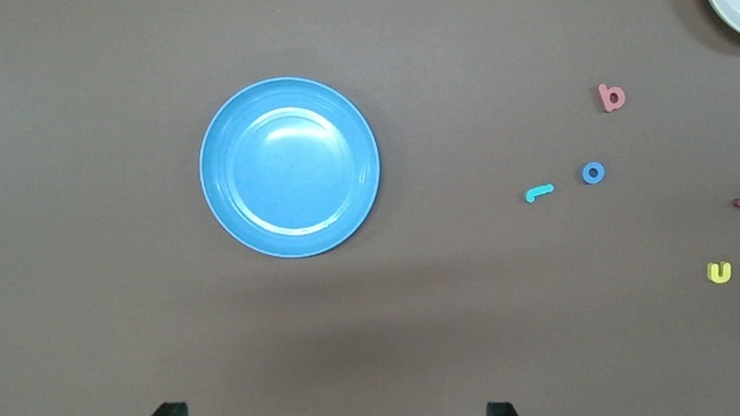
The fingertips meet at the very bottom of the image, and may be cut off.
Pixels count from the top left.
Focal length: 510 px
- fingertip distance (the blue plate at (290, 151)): 438 millimeters
